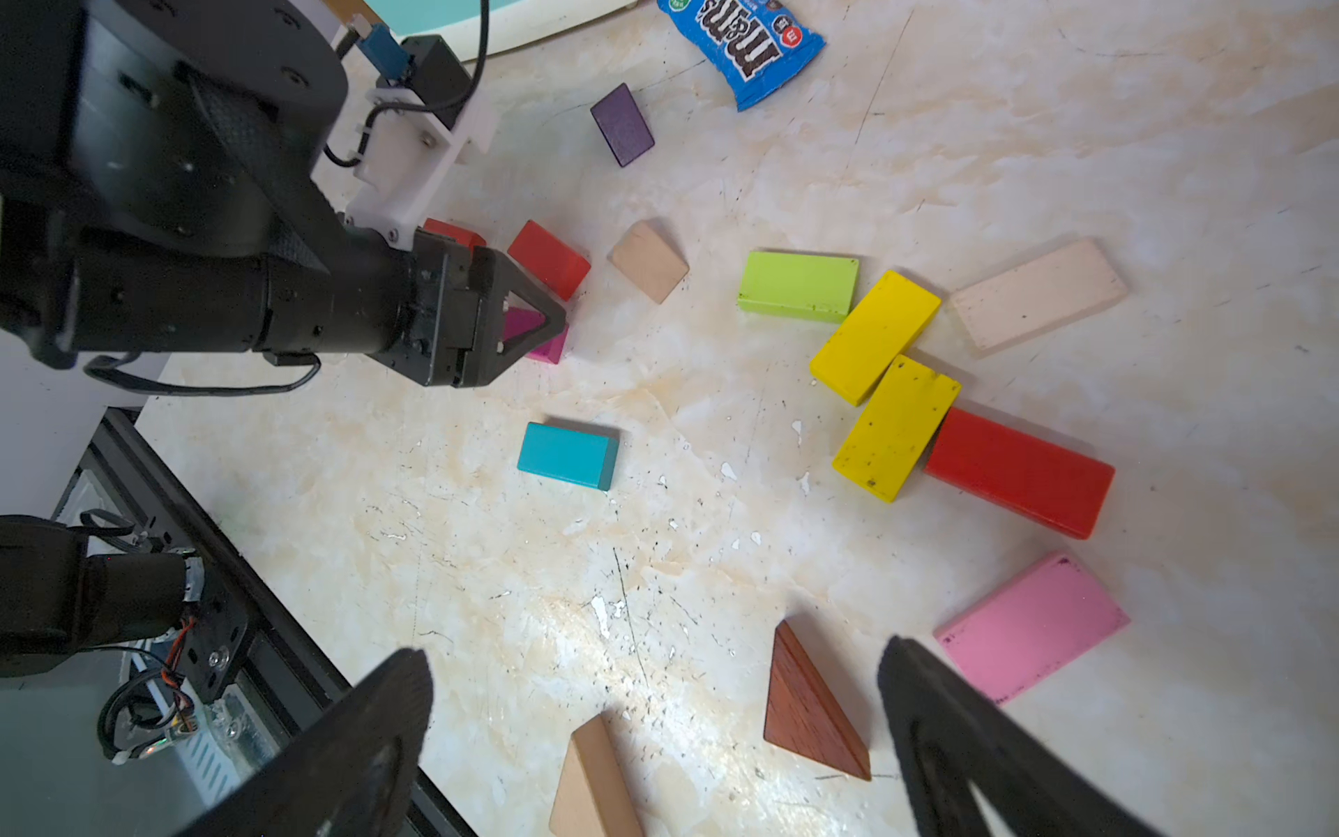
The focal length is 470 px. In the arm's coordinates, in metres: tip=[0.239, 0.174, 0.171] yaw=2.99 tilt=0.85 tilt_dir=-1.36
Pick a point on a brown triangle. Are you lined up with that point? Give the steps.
Brown triangle: pixel (806, 725)
Where the gripper would land if lowered vertically: (773, 611)
Error right in the picture: about 0.015 m
Error up in the picture: about -0.038 m
Picture right, in the arm's axes = (cos(yaw), sin(yaw)) = (cos(2.99), sin(2.99)) = (-0.989, 0.151)
Picture up, in the arm's axes = (-sin(yaw), cos(yaw)) = (-0.151, -0.989)
Move = error right * picture right + error up * picture up = 0.015 * (-0.989, 0.151) + (-0.038) * (-0.151, -0.989) = (-0.009, 0.040) m
Goal = tip + move = (0.239, 0.174) + (-0.009, 0.040) = (0.230, 0.214) m
Length of the move = sqrt((-0.009)^2 + 0.040^2) = 0.041 m
Lined up (within 0.02 m)? 0.041 >= 0.02, so no
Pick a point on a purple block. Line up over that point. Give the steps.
Purple block: pixel (616, 111)
Where the gripper would land if lowered vertically: (773, 611)
Error right in the picture: about -0.082 m
Error up in the picture: about 0.298 m
Picture right, in the arm's axes = (cos(yaw), sin(yaw)) = (cos(2.99), sin(2.99)) = (-0.989, 0.151)
Picture up, in the arm's axes = (-sin(yaw), cos(yaw)) = (-0.151, -0.989)
Move = error right * picture right + error up * picture up = -0.082 * (-0.989, 0.151) + 0.298 * (-0.151, -0.989) = (0.036, -0.307) m
Goal = tip + move = (0.239, 0.174) + (0.036, -0.307) = (0.275, -0.133) m
Length of the move = sqrt(0.036^2 + (-0.307)^2) = 0.309 m
Lined up before the move (within 0.02 m)? 0.309 >= 0.02, so no
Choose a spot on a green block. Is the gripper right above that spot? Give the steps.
Green block: pixel (792, 286)
Where the gripper would land if lowered vertically: (773, 611)
Error right in the picture: about 0.024 m
Error up in the picture: about 0.156 m
Picture right, in the arm's axes = (cos(yaw), sin(yaw)) = (cos(2.99), sin(2.99)) = (-0.989, 0.151)
Picture up, in the arm's axes = (-sin(yaw), cos(yaw)) = (-0.151, -0.989)
Move = error right * picture right + error up * picture up = 0.024 * (-0.989, 0.151) + 0.156 * (-0.151, -0.989) = (-0.047, -0.151) m
Goal = tip + move = (0.239, 0.174) + (-0.047, -0.151) = (0.192, 0.023) m
Length of the move = sqrt((-0.047)^2 + (-0.151)^2) = 0.158 m
Lined up (within 0.02 m)? 0.158 >= 0.02, so no
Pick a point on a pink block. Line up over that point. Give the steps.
Pink block: pixel (1029, 629)
Where the gripper would land if lowered vertically: (773, 611)
Error right in the picture: about 0.101 m
Error up in the picture: about -0.002 m
Picture right, in the arm's axes = (cos(yaw), sin(yaw)) = (cos(2.99), sin(2.99)) = (-0.989, 0.151)
Picture up, in the arm's axes = (-sin(yaw), cos(yaw)) = (-0.151, -0.989)
Move = error right * picture right + error up * picture up = 0.101 * (-0.989, 0.151) + (-0.002) * (-0.151, -0.989) = (-0.100, 0.017) m
Goal = tip + move = (0.239, 0.174) + (-0.100, 0.017) = (0.139, 0.191) m
Length of the move = sqrt((-0.100)^2 + 0.017^2) = 0.101 m
Lined up before the move (within 0.02 m)? 0.101 >= 0.02, so no
